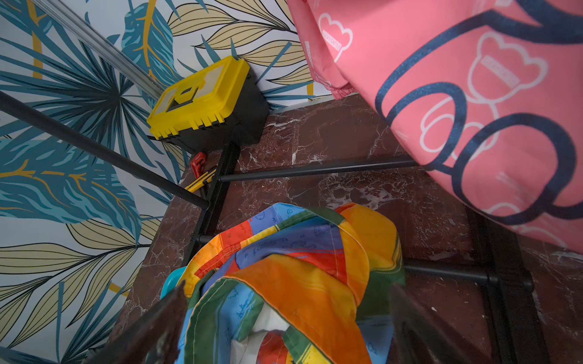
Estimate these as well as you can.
**How far must the jaws travel forward to reach the level of the rainbow jacket located at column 302, row 271?**
Estimated 2.2 inches.

**sideways move needed to align with the rainbow jacket located at column 302, row 271?**
From here, 0.5 inches to the right.

